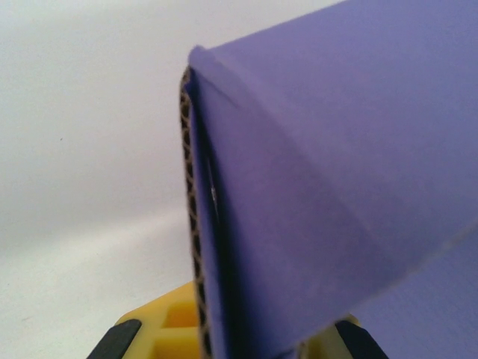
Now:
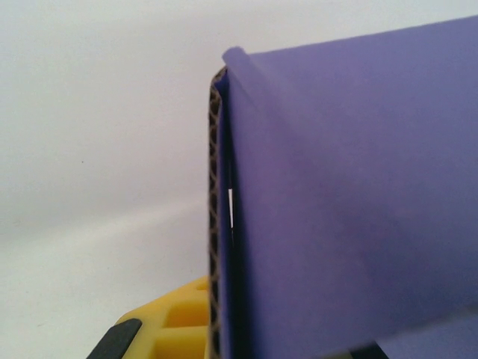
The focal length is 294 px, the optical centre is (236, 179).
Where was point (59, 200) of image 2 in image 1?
[34, 183]
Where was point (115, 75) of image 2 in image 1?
[89, 42]
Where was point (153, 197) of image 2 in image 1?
[140, 175]
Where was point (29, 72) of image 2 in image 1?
out of view
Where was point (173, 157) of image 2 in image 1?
[160, 130]
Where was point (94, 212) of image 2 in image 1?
[75, 194]
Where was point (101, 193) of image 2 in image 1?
[82, 173]
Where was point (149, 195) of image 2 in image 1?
[135, 173]
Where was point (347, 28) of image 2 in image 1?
out of view
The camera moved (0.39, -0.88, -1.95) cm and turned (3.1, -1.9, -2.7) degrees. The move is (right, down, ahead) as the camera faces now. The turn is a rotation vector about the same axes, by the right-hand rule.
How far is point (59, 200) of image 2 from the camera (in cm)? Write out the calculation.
Same point in image 1: (34, 183)
Lens distortion: small
With the camera's turn undone = (34, 183) rotated by (-3.1, 1.9, 2.7) degrees = (47, 190)
Parallax in x = 47 - 59 = -12 px
Pixels from centre = 47 - 236 = -189 px
Depth = (focal length × move right - pixels from centre × move ahead) / parallax = (294 × 0.39 - (-189) × (-1.95)) / (-12) = (114.66 - 368.55) / (-12) = -253.89 / (-12) = 21.2 cm
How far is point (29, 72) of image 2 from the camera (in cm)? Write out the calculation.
Same point in image 1: out of view, so can't triangulate
Depth by eye ≈ 23.7 cm
